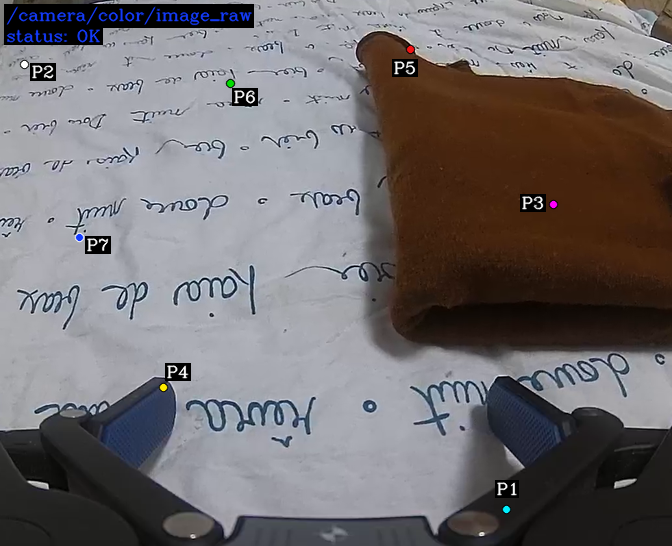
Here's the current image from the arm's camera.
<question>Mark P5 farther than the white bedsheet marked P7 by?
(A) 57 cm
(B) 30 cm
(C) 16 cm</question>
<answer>C</answer>
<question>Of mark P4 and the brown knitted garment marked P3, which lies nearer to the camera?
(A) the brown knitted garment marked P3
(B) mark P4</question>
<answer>B</answer>
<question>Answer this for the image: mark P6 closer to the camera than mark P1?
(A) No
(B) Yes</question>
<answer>A</answer>
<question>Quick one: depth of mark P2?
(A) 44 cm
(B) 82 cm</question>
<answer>A</answer>
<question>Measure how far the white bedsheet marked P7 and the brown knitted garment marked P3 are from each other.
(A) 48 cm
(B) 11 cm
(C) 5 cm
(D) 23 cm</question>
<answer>D</answer>
